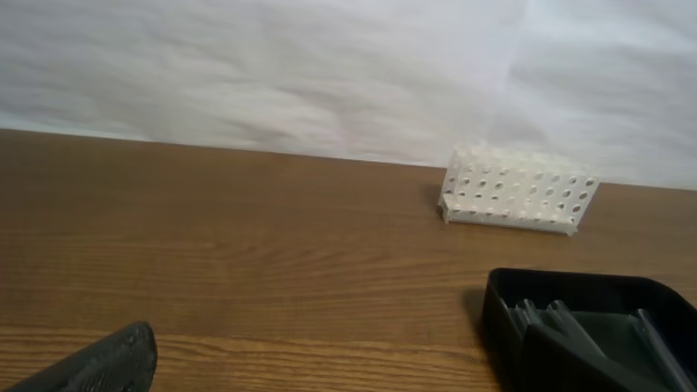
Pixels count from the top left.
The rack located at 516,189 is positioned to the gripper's right.
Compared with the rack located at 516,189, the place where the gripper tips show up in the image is lower.
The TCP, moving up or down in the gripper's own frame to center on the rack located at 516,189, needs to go 11.1 cm down.
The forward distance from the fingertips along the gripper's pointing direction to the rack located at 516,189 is 36.4 cm.
